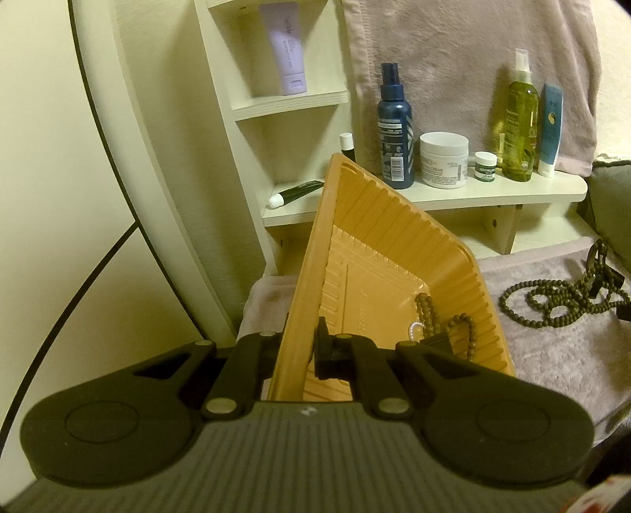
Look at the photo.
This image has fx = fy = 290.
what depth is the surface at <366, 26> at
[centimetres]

26.9 cm

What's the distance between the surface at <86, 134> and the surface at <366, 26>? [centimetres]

38.1 cm

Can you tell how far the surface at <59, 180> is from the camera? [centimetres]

25.1 cm

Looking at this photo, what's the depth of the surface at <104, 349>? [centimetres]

30.5 cm

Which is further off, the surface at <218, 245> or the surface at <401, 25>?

the surface at <218, 245>

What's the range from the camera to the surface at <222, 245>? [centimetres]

50.2 cm

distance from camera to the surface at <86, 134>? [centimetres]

28.7 cm

